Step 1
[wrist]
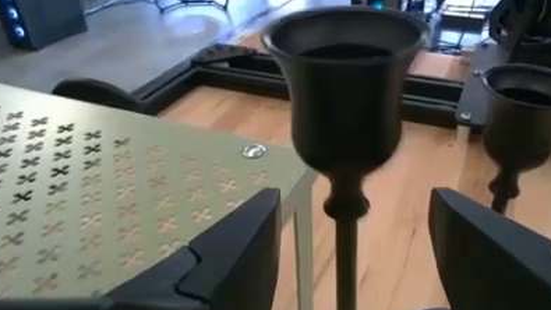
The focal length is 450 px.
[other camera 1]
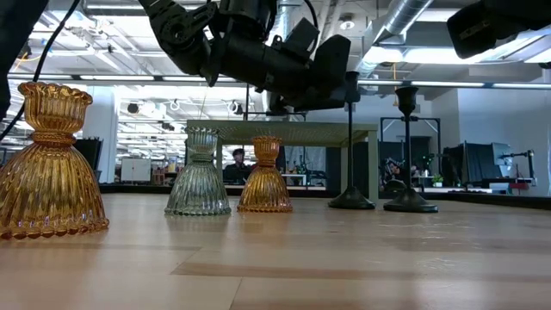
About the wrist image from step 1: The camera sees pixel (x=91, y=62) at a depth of 299 centimetres.
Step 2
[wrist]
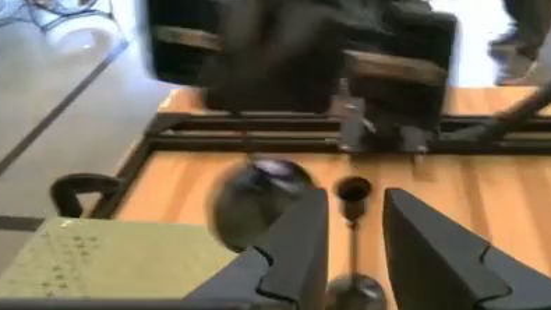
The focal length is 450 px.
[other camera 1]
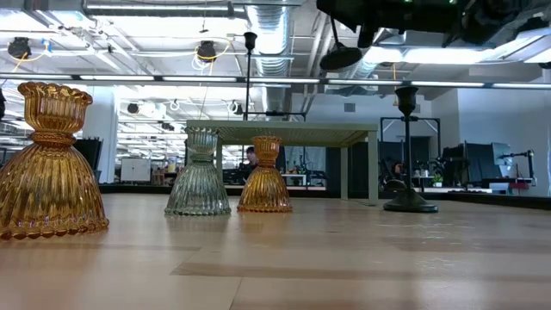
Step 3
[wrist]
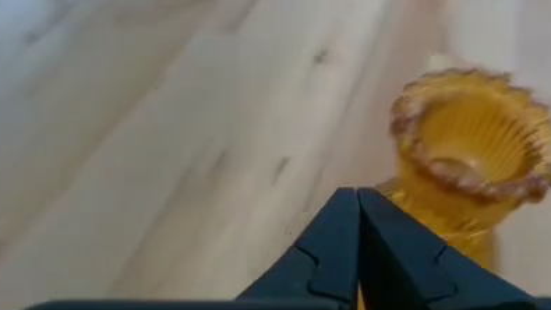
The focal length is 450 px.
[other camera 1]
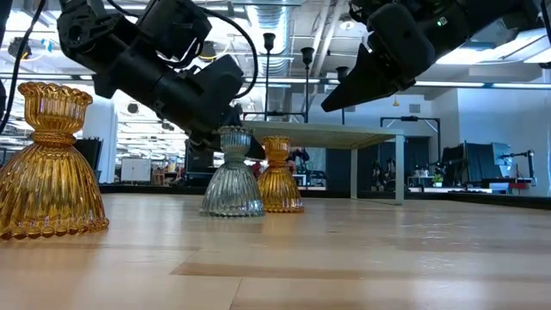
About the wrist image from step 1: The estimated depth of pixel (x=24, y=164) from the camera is 18 centimetres.
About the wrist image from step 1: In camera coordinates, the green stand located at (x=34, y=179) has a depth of 17 centimetres.
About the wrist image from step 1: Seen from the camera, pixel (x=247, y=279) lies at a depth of 8 centimetres.
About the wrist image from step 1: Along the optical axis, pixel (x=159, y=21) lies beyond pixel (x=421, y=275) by 326 centimetres.
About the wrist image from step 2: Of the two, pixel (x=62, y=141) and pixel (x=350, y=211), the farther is pixel (x=62, y=141).
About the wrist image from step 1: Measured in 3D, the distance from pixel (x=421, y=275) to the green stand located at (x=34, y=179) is 24 centimetres.
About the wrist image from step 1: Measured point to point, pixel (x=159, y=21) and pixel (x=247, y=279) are 374 centimetres apart.
